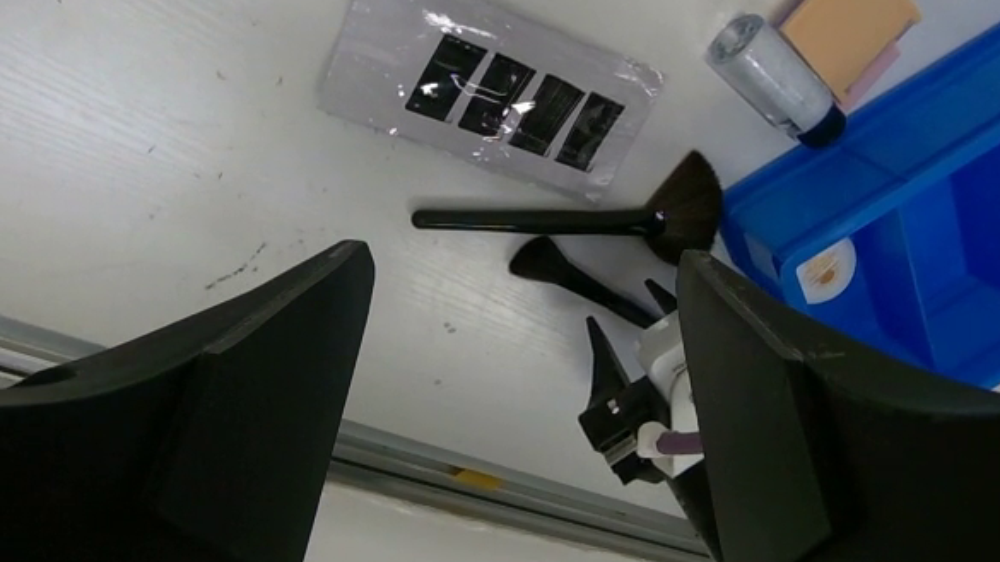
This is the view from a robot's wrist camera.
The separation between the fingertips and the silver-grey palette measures 21 centimeters.
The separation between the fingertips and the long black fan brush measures 24 centimeters.
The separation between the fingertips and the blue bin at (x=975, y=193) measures 42 centimeters.
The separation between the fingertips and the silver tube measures 26 centimeters.
